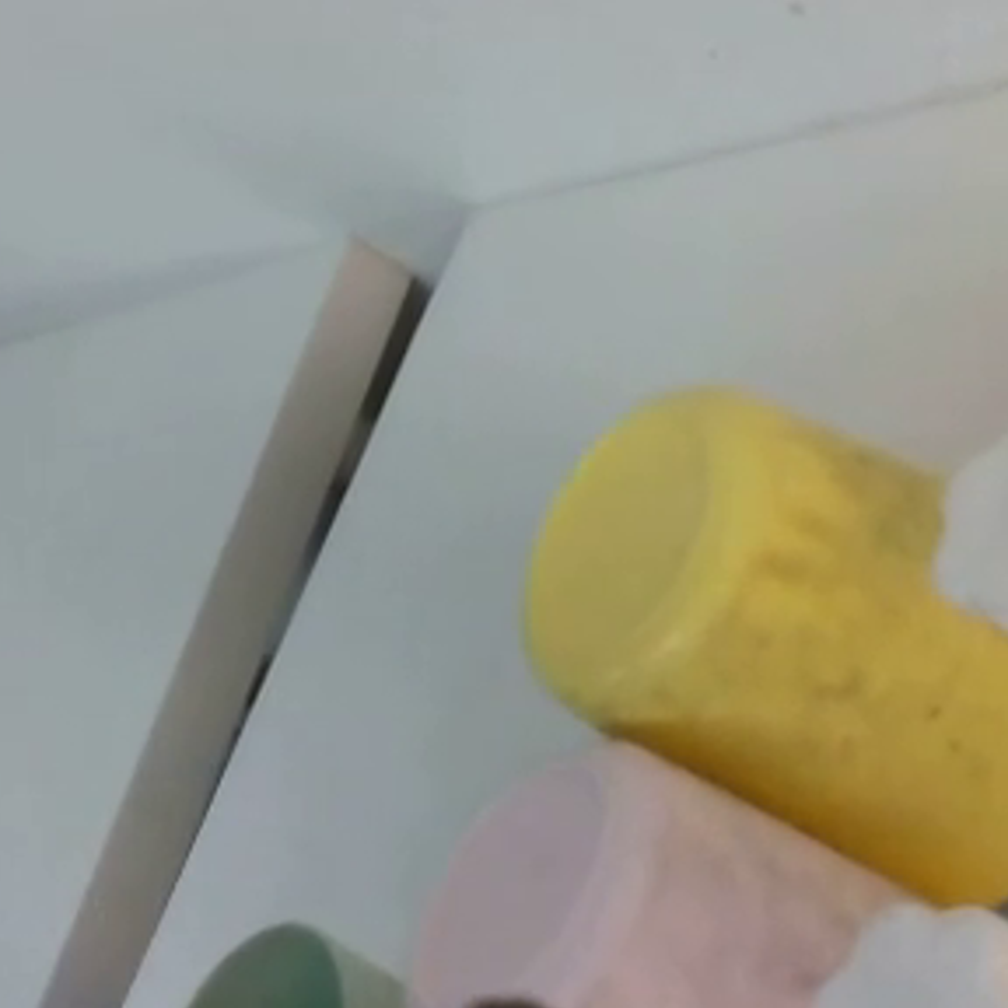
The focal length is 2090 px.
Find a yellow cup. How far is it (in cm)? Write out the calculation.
Position in the image: (736, 614)
Edges: (754, 800), (924, 474)
Size in pixels = √((924 - 754)² + (800 - 474)²) = 368 px
Real size ≈ 6.1 cm
Depth = focal length · real size / size in pixels = 2090 · 6.1 / 368 = 34.6 cm
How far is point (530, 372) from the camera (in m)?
0.712
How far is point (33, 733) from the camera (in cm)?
90.5
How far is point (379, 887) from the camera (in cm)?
63.9
